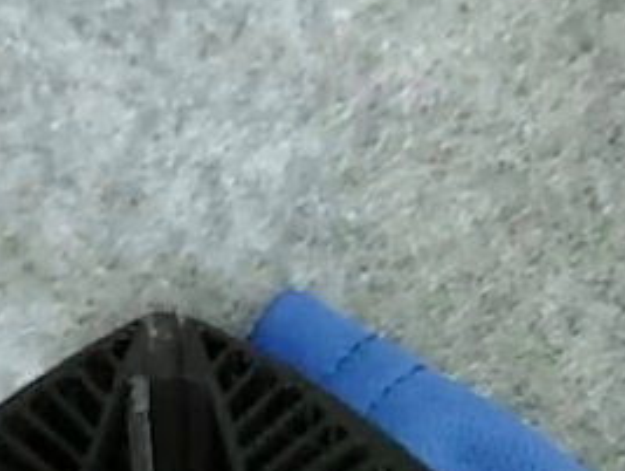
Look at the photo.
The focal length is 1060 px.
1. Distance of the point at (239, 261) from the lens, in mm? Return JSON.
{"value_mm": 122}
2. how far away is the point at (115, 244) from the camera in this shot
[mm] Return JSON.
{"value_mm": 117}
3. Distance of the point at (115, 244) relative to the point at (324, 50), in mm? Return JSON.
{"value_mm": 32}
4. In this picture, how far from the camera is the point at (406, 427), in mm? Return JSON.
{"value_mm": 121}
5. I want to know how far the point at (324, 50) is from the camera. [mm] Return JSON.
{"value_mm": 118}
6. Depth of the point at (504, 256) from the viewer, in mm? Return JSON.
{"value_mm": 132}
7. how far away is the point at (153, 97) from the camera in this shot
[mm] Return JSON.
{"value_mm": 114}
